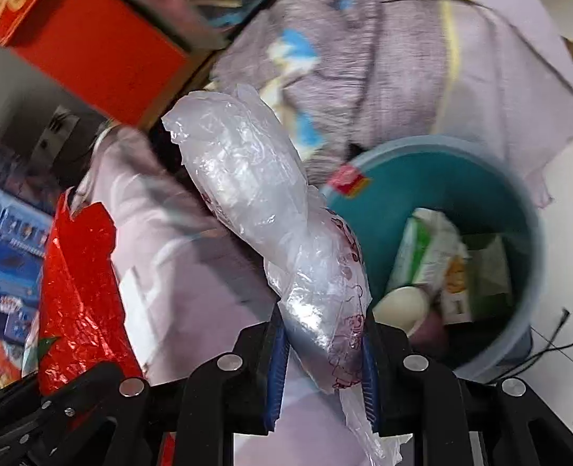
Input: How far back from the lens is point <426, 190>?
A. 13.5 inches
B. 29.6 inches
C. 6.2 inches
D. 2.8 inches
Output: A.
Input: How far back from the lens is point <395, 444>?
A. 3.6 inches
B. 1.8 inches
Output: A.
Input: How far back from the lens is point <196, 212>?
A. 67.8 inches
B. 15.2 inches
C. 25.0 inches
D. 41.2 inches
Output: B.
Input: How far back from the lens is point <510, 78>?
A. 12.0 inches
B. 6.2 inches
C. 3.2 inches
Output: A.
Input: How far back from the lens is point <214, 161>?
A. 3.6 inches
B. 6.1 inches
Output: A.
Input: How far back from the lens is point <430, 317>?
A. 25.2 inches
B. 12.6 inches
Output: B.
